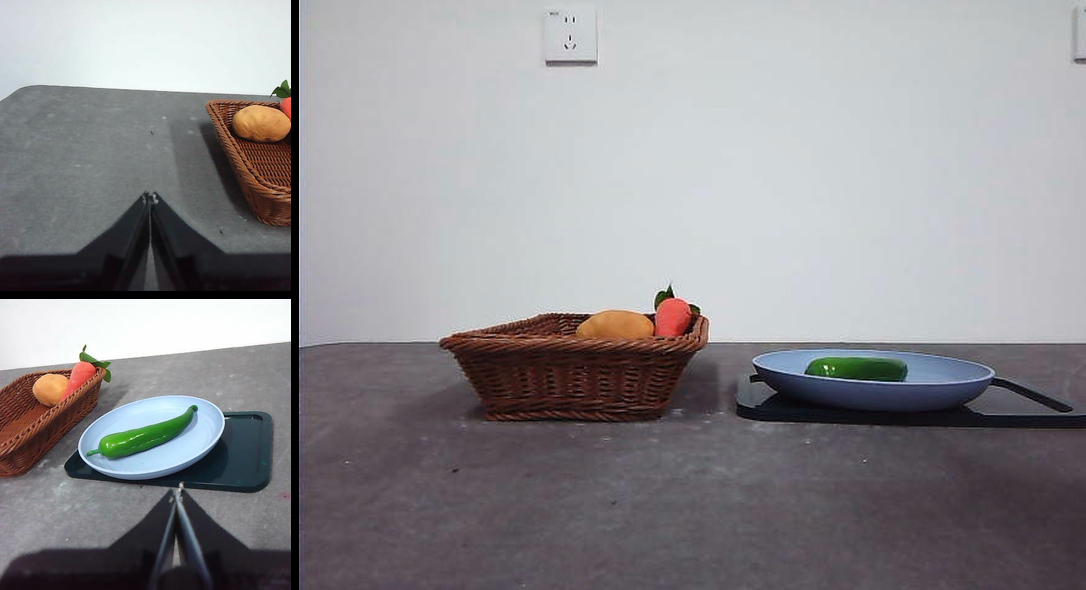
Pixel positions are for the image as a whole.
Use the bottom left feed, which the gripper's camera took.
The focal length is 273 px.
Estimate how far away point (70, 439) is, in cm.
44.9
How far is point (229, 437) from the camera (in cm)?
37.3
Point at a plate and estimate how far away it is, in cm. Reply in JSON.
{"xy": [205, 429], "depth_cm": 38.1}
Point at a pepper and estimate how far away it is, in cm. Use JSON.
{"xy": [143, 437], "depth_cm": 35.8}
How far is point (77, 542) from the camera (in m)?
0.27
